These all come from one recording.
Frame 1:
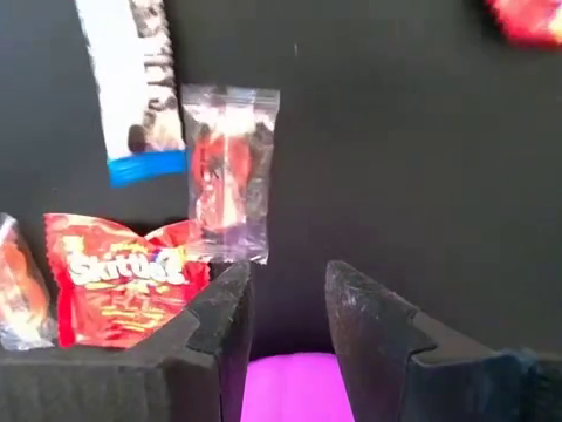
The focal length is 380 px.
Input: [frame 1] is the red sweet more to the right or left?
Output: Right.
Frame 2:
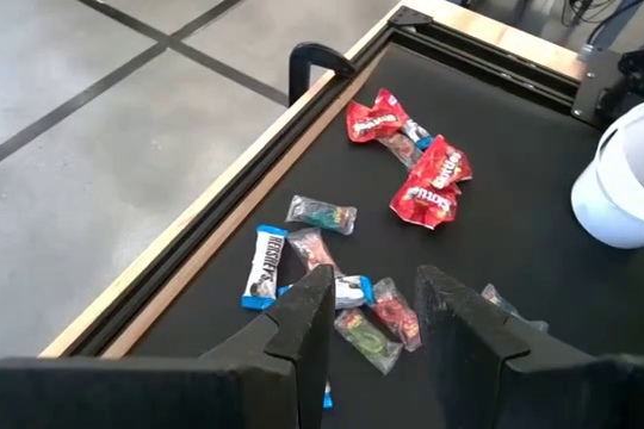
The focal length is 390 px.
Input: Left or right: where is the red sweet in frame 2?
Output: Right.
